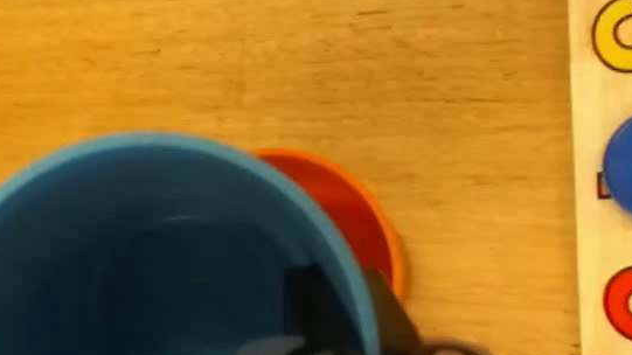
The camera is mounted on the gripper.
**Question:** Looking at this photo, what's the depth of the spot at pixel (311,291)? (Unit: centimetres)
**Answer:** About 15.6 cm from the camera.

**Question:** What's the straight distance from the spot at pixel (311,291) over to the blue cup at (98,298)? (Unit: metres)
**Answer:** My estimate is 0.068 m.

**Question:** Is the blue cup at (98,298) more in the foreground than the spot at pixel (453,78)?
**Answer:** yep

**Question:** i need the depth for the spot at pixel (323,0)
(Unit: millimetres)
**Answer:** Its depth is about 345 mm.

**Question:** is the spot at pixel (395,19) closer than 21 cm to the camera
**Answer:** nope

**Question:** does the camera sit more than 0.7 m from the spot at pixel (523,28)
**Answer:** nope

